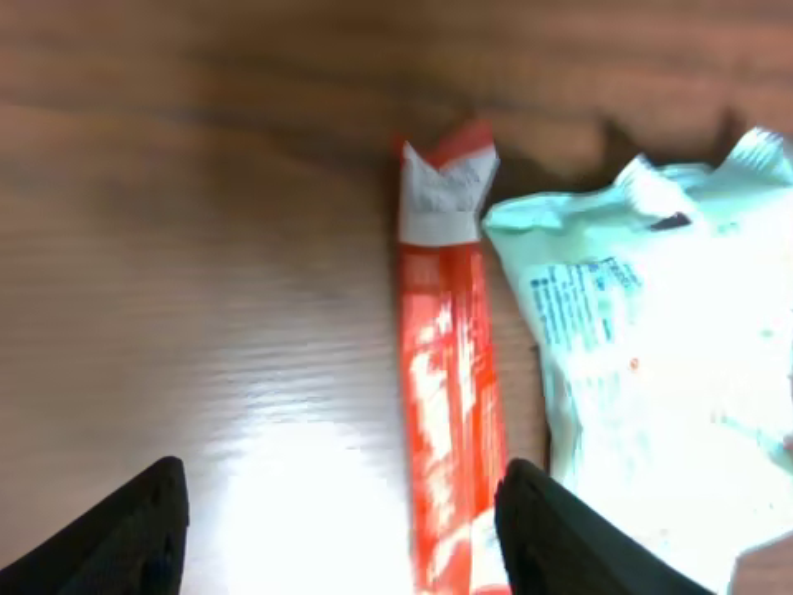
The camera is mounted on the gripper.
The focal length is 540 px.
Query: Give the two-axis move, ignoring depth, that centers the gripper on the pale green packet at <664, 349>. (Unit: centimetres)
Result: 8.3 cm right, 0.2 cm up
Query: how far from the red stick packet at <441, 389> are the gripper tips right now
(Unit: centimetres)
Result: 5.6 cm
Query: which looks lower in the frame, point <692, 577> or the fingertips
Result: point <692, 577>
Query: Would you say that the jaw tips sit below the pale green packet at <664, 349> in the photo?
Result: yes
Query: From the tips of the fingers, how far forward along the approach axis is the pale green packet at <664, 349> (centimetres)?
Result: 4.4 cm
